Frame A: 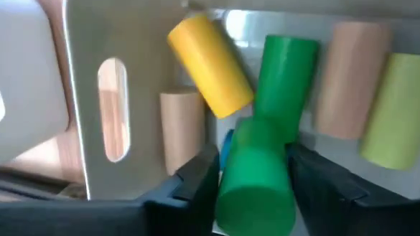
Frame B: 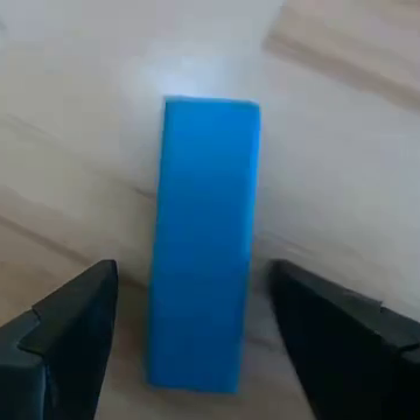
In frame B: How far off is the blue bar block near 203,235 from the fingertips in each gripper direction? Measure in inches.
0.0 inches to the right, 0.6 inches up, 0.2 inches back.
